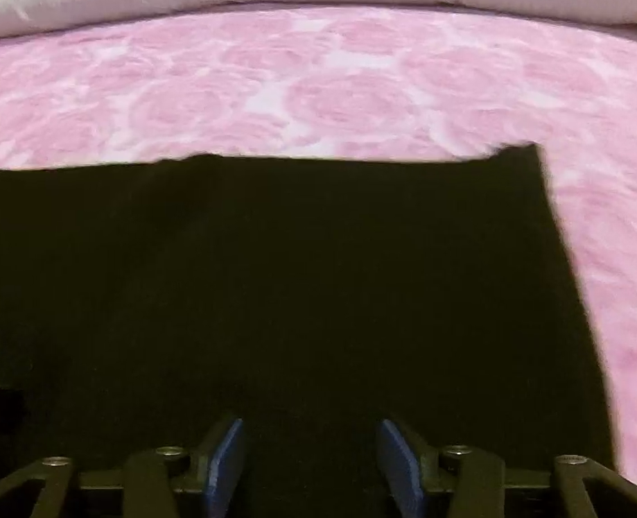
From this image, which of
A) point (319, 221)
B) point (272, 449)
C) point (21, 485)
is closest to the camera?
point (21, 485)

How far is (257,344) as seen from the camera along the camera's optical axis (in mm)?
207

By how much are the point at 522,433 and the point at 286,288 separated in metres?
0.12

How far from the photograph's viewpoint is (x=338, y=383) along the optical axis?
17.5cm

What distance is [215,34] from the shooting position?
623 millimetres

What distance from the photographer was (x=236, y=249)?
0.26 meters

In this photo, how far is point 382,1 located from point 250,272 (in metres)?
0.58

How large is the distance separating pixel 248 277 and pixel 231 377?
7.1 cm

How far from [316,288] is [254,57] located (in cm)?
39.8

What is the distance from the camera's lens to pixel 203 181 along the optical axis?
300 millimetres

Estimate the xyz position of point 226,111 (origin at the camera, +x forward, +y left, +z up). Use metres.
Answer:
(0.450, 0.082, 0.133)

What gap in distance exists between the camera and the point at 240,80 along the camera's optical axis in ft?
1.65

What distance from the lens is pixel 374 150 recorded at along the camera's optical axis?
38.3cm

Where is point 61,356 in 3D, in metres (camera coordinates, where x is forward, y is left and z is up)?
(0.211, 0.117, -0.042)

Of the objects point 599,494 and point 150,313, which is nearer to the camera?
point 599,494

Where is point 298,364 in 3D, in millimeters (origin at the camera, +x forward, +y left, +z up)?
(182, 7, -37)

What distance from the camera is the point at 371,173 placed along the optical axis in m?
0.30

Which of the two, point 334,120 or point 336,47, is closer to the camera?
point 334,120

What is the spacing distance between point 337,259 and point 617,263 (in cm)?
16.5

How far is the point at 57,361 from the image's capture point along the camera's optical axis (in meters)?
0.21

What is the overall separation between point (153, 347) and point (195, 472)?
13.3 centimetres

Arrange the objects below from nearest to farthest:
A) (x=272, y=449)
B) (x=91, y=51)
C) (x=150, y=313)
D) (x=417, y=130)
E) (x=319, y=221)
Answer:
(x=272, y=449)
(x=150, y=313)
(x=319, y=221)
(x=417, y=130)
(x=91, y=51)

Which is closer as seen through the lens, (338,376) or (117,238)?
(338,376)
